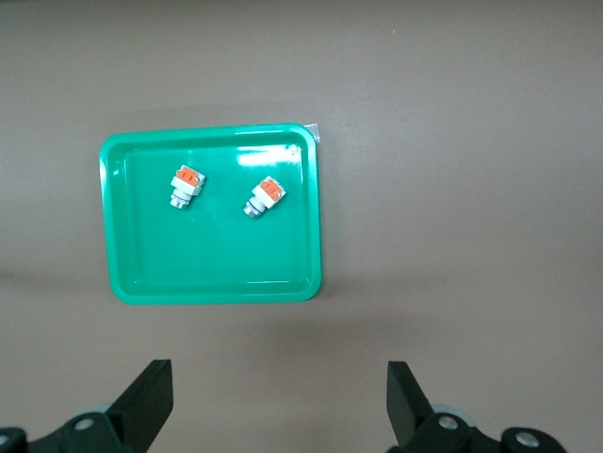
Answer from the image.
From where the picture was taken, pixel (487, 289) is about 22 in away.
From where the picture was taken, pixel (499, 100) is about 21 in away.
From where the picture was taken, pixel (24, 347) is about 24 in away.
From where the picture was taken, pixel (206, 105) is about 22 in away.
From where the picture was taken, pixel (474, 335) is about 22 in away.
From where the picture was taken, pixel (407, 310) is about 22 in away.
